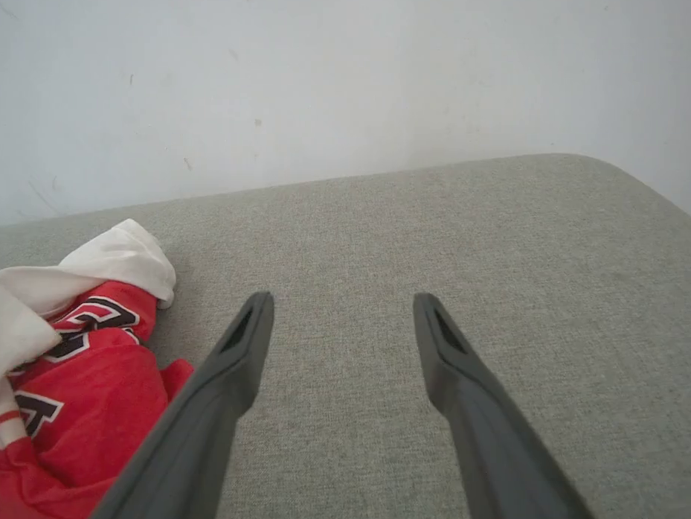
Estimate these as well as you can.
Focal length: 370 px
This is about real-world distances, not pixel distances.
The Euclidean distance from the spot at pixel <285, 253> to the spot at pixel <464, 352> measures 23.9 centimeters.
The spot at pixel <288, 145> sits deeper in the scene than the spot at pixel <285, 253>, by 23.0 centimeters.
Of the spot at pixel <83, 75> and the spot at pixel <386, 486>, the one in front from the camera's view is the spot at pixel <386, 486>.
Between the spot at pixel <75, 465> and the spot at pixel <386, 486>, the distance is 13.7 centimeters.
